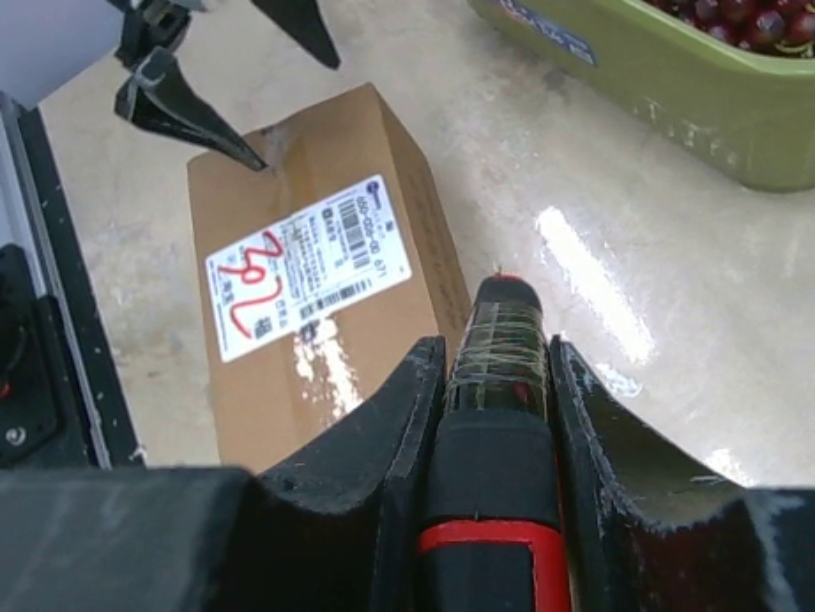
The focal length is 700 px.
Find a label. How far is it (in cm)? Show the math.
Location: (333, 255)
Endpoints: (213, 310), (397, 224)
Apparent size = √((397 − 213)² + (310 − 224)²) = 203 px
Physical size ≈ 12.8 cm
Depth = focal length × physical size / apparent size = 700 × 12.8 / 203 = 44.1 cm
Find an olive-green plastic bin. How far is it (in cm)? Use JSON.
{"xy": [784, 126], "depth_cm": 35.6}
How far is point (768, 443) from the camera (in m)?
0.41
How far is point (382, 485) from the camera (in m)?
0.07
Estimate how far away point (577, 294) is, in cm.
46.9
